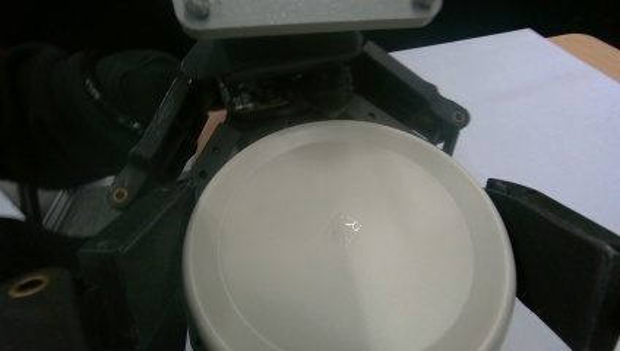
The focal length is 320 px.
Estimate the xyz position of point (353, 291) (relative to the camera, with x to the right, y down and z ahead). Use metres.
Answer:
(0.009, 0.024, 0.065)

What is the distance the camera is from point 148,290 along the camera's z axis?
2.42 inches

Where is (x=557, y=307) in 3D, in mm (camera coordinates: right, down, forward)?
(52, 28, 66)

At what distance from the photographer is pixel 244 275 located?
6.7 cm

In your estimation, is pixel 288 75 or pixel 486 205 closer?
pixel 486 205

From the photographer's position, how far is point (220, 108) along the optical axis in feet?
0.431

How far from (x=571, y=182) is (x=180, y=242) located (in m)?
0.348

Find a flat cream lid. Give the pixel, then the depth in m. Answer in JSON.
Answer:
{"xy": [344, 242], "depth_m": 0.071}

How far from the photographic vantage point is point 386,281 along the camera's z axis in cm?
6.6

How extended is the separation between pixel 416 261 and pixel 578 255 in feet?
0.099

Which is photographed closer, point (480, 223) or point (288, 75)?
point (480, 223)

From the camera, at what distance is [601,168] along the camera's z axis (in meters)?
0.297

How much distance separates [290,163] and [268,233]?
21mm

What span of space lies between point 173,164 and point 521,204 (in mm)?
110

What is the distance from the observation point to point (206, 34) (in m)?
0.071

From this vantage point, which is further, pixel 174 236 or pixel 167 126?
pixel 167 126

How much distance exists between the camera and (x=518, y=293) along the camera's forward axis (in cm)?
7.5

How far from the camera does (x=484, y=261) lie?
0.068 m
